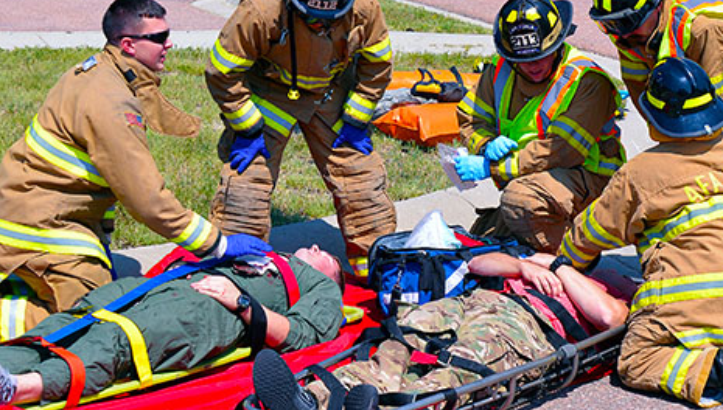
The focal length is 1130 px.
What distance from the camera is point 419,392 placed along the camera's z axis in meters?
3.97

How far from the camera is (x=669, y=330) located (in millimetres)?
4474

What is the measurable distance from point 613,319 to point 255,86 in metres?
2.27

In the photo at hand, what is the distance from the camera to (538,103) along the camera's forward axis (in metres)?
5.69

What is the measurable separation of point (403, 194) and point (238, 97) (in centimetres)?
193

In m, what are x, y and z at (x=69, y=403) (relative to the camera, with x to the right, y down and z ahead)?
(-1.08, 0.73, 4.15)

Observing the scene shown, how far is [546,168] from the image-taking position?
5.70m

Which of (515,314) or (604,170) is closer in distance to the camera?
(515,314)

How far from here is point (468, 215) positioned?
6993mm

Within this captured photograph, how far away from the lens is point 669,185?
4.52m

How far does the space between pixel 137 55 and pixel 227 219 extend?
116 cm

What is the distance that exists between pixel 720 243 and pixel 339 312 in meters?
1.67

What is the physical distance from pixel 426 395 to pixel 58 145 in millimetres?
1955

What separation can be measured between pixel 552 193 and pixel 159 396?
7.42 feet

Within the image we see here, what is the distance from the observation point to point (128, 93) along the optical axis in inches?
189

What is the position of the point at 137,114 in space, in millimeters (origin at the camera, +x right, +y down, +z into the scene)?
(-951, -386, 4810)

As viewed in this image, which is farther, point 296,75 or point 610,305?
point 296,75

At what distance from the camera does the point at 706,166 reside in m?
4.50

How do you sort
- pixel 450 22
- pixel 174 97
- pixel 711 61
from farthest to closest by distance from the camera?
pixel 450 22, pixel 174 97, pixel 711 61

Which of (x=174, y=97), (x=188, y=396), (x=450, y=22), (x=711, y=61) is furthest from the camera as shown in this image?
(x=450, y=22)

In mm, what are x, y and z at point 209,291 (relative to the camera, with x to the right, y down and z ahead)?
(-623, 353, 4614)

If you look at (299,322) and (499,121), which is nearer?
(299,322)

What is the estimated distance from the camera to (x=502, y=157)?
5772mm
